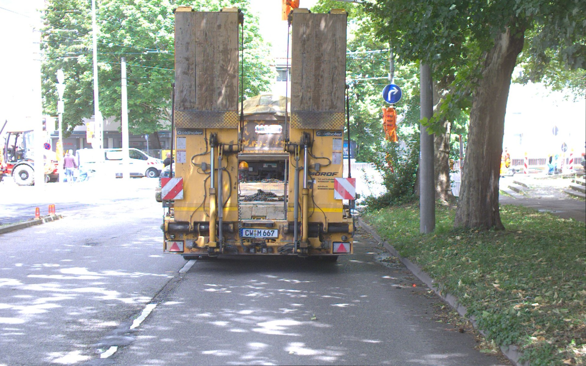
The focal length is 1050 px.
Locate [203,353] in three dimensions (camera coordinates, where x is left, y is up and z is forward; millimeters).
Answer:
(699, -1372, 8307)

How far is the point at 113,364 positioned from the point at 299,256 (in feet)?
19.5

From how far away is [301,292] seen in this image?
12.3 metres

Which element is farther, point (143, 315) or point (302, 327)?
point (143, 315)

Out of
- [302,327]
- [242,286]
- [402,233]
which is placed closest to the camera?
[302,327]

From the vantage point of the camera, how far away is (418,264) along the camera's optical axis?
14639 mm

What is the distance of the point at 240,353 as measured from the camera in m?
8.32

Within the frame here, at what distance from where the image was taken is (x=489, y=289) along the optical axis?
10.4m

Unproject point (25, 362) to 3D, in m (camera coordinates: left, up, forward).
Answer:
(2.01, -1.38, 7.90)

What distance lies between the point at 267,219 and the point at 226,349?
5.38 m

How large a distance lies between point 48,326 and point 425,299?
4.33m

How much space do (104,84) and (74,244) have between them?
146ft

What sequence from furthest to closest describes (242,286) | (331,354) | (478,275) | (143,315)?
(242,286) → (478,275) → (143,315) → (331,354)

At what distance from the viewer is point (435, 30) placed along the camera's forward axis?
38.9 ft

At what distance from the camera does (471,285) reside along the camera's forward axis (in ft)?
36.4

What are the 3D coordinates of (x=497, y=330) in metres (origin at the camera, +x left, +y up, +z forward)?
(-1.73, -1.26, 8.75)

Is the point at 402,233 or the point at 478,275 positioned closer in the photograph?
the point at 478,275

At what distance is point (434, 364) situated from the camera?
7.99 metres

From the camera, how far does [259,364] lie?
7.96 m

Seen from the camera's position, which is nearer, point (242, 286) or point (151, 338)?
point (151, 338)

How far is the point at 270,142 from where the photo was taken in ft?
80.3

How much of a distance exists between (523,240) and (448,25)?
5.16m

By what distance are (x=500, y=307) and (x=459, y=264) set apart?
355cm
